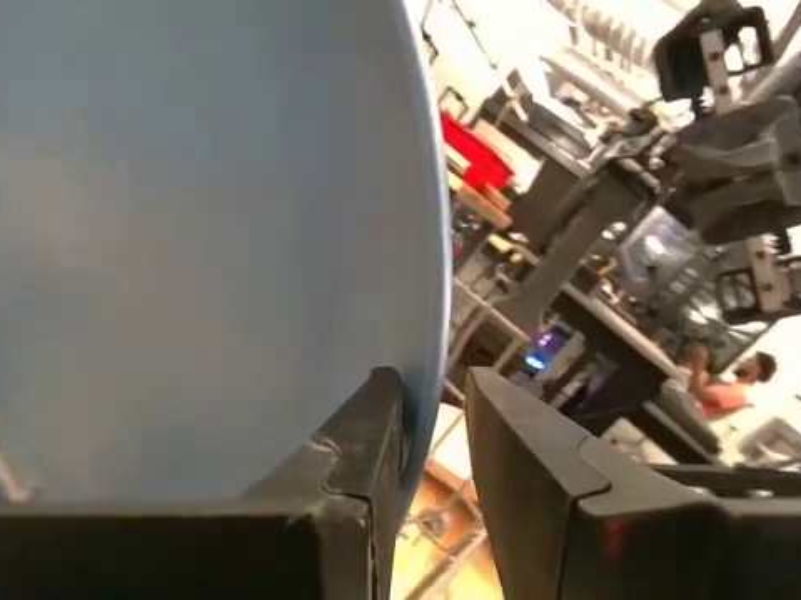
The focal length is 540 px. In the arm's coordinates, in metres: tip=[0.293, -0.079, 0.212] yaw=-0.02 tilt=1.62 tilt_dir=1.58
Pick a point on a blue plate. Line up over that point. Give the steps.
Blue plate: at (151, 165)
Where the gripper would land: (436, 399)
Gap right in the picture ≈ -0.087 m
Gap up in the picture ≈ 0.055 m
Picture right, in the arm's axes = (cos(yaw), sin(yaw)) = (cos(-0.02), sin(-0.02)) = (1.000, -0.020)
Picture up, in the arm's axes = (-sin(yaw), cos(yaw)) = (0.020, 1.000)
Move = gap right × picture right + gap up × picture up = -0.087 × (1.000, -0.020) + 0.055 × (0.020, 1.000) = (-0.086, 0.057) m
Goal = tip + move = (0.293, -0.079) + (-0.086, 0.057) = (0.207, -0.022) m
Distance to move = √((-0.086)² + 0.057²) = 0.103 m
Lined up to begin with (within 0.02 m)? 0.103 ≥ 0.02, so no
